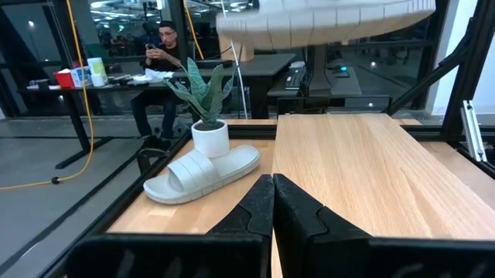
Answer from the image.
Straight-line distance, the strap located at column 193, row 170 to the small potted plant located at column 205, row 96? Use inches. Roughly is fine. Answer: 8 inches
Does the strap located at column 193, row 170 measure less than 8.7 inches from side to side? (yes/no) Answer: yes
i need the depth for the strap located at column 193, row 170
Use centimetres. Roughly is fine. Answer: 50 centimetres
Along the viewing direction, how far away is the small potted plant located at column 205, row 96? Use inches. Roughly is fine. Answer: 24 inches
